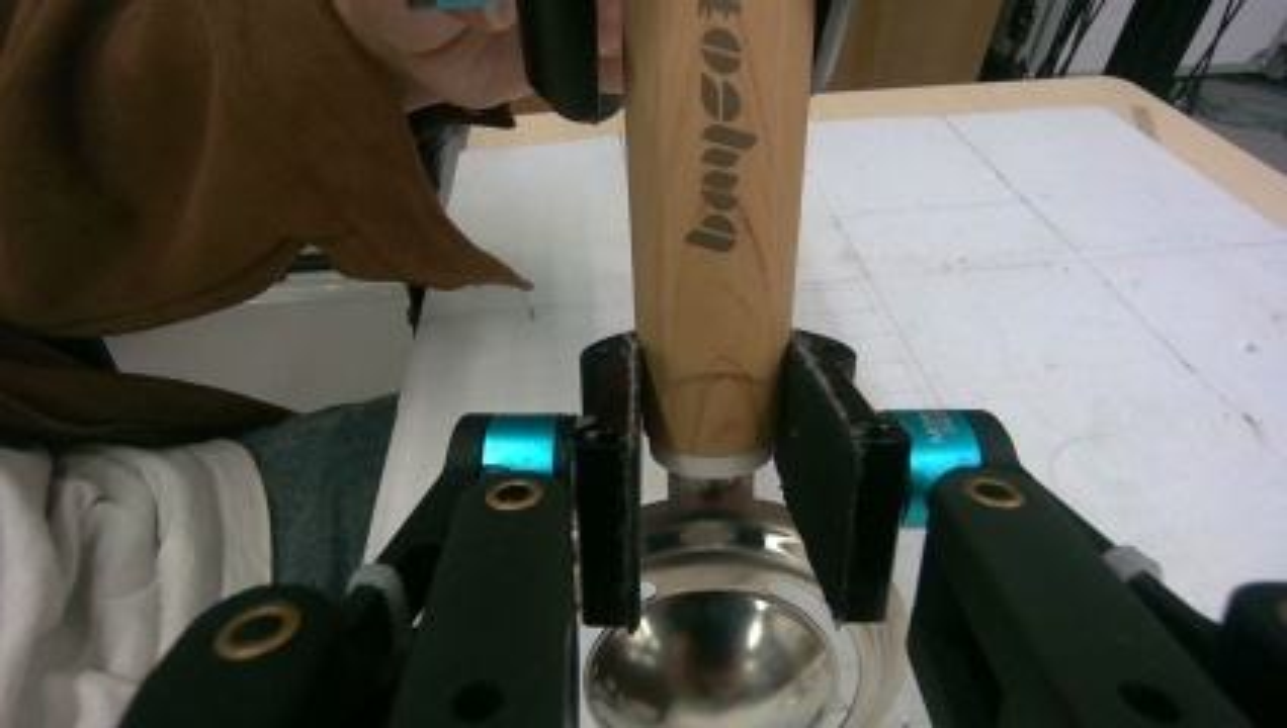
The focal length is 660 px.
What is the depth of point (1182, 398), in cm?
29.8
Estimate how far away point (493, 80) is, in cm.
20.3
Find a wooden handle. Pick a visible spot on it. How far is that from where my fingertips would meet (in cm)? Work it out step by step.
Where the fingertips would meet: at (694, 414), depth: about 11.2 cm
Wooden handle: at (717, 53), depth: about 8.4 cm
Ahead = object depth - fingertip depth = 8.4 - 11.2 = -2.8 cm
Right of the fingertips: about 0.1 cm
Down from the fingertips: about -4.8 cm
Distance = sqrt(ahead^2 + right^2 + down^2) = sqrt((-2.8)^2 + 0.1^2 + (-4.8)^2) = 5.6 cm
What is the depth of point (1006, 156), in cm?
47.3
